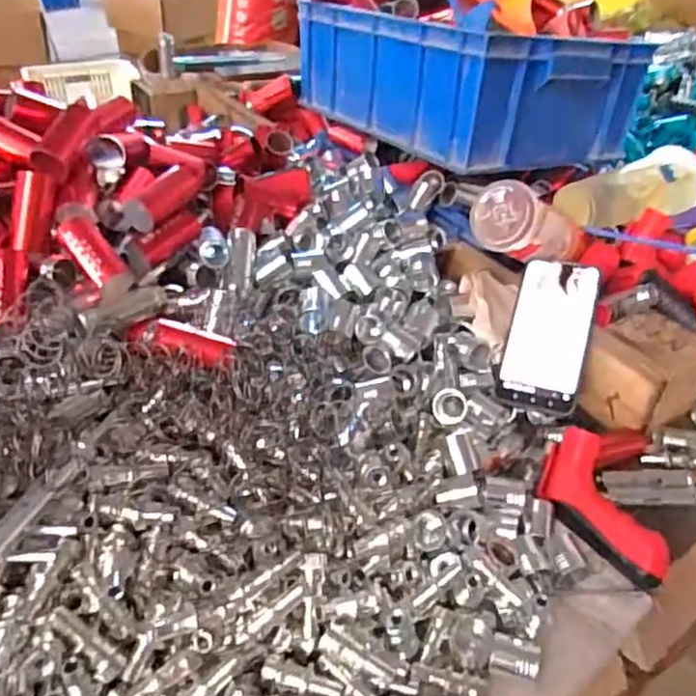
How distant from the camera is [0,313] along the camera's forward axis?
1.523ft

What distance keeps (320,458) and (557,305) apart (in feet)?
0.947

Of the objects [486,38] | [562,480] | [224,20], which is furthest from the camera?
[224,20]

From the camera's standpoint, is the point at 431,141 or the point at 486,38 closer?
the point at 486,38

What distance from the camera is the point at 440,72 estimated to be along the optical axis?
0.685 m

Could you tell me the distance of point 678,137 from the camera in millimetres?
1055

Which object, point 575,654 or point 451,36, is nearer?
point 575,654

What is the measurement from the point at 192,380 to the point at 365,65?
1.676 feet

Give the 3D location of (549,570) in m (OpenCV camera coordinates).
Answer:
(0.155, 0.171, 0.491)

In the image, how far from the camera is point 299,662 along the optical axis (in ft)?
1.376

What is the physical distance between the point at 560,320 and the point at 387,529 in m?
0.277

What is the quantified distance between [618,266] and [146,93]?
0.836 meters

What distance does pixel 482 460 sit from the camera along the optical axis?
552 mm

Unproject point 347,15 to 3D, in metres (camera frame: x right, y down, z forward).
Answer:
(-0.001, -0.424, 0.808)

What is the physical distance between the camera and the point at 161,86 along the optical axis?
1.111 metres

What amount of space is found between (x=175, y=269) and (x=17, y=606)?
0.296 meters

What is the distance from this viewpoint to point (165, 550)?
0.430m

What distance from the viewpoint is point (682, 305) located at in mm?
638

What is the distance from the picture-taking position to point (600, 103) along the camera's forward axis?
750 millimetres

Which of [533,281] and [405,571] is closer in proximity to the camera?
[405,571]

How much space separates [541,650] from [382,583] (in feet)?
0.391

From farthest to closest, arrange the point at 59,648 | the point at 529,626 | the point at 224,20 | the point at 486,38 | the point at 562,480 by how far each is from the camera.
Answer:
the point at 224,20, the point at 486,38, the point at 562,480, the point at 529,626, the point at 59,648

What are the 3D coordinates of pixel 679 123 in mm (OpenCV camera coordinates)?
(554, -377, 1042)
